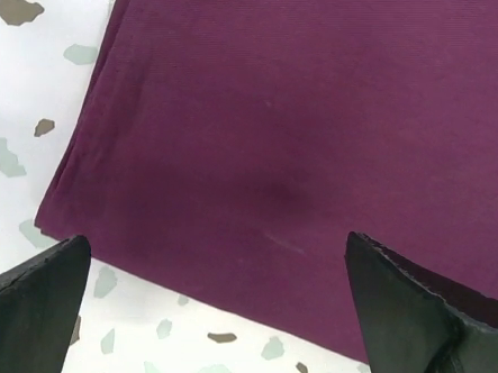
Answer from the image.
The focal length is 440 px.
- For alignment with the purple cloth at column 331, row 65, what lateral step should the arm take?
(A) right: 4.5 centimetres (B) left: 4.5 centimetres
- (A) right: 4.5 centimetres
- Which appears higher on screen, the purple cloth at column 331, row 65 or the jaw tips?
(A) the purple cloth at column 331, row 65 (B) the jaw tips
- (A) the purple cloth at column 331, row 65
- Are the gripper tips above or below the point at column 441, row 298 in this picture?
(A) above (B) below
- (A) above
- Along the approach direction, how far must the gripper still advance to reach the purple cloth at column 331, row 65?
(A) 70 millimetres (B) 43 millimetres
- (A) 70 millimetres
